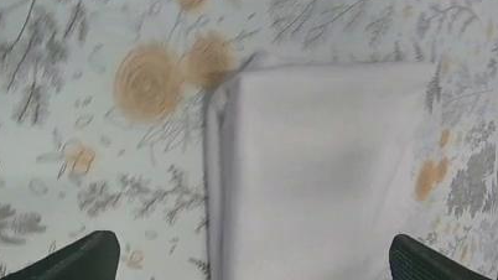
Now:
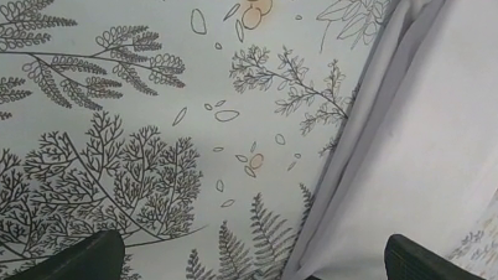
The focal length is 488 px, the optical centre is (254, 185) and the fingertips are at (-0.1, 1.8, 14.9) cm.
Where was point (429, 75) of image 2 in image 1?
[251, 150]
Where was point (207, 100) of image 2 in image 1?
[69, 231]
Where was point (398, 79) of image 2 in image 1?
[230, 157]
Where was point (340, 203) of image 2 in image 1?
[228, 264]
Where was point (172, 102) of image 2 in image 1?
[41, 242]
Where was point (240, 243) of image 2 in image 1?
out of view
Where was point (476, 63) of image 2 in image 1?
[300, 123]
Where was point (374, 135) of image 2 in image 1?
[230, 204]
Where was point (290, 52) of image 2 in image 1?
[127, 175]
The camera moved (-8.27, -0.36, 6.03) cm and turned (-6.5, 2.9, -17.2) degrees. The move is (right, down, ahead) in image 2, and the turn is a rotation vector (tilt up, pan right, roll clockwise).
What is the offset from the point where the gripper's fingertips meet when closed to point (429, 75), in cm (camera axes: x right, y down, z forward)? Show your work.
In image 1: (251, 150)
Lens distortion: small
Corrected for the turn = (251, 150) rotated by (6.5, -2.9, 17.2) degrees = (245, 91)
Parallax in x = 245 − 429 = -184 px
Pixels from centre = 245 − 254 = -9 px
Depth = (focal length × move right − pixels from centre × move ahead) ÷ parallax = (488 × (-8.27) − (-9) × 6.03) ÷ (-184) = (-4035.76 − (-54.27)) ÷ (-184) = -3981.49 ÷ (-184) = 21.6 cm
Right of the camera = (x − centre x) × depth ÷ focal length = (429 − 254) × 21.6 ÷ 488 = 7.7 cm
Down from the camera = (y − centre y) × depth ÷ focal length = (75 − 185) × 21.6 ÷ 488 = -4.9 cm
From the fingertips = (right, down, depth) − fingertips = (7.7, -4.9, 21.6) − (-0.1, 1.8, 14.9) = (7.8, -6.7, 6.7) cm
Between the fingers? no
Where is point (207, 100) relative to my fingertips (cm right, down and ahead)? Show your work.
In image 1: (69, 231)
Lens distortion: small
Corrected for the turn = (69, 231) rotated by (6.5, -2.9, 17.2) degrees = (43, 115)
Parallax in x = 43 − 207 = -164 px
Pixels from centre = 43 − 254 = -211 px
Depth = (focal length × move right − pixels from centre × move ahead) ÷ parallax = (488 × (-8.27) − (-211) × 6.03) ÷ (-164) = (-4035.76 − (-1272.33)) ÷ (-164) = -2763.43 ÷ (-164) = 16.9 cm
Right of the camera = (x − centre x) × depth ÷ focal length = (207 − 254) × 16.9 ÷ 488 = -1.6 cm
Down from the camera = (y − centre y) × depth ÷ focal length = (100 − 185) × 16.9 ÷ 488 = -2.9 cm
From the fingertips = (right, down, depth) − fingertips = (-1.6, -2.9, 16.9) − (-0.1, 1.8, 14.9) = (-1.5, -4.7, 2.0) cm
Between the fingers? no
